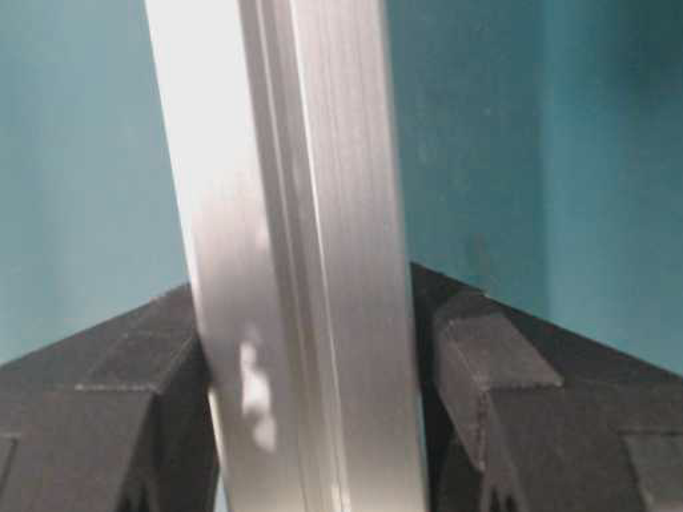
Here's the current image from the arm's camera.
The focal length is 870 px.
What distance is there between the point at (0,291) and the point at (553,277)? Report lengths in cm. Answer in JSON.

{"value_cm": 15.4}

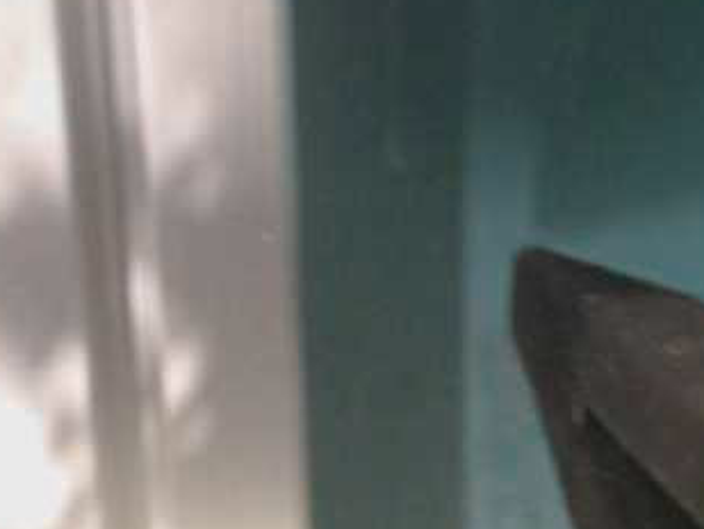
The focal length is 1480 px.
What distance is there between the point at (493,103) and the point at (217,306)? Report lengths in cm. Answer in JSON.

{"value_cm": 7.1}

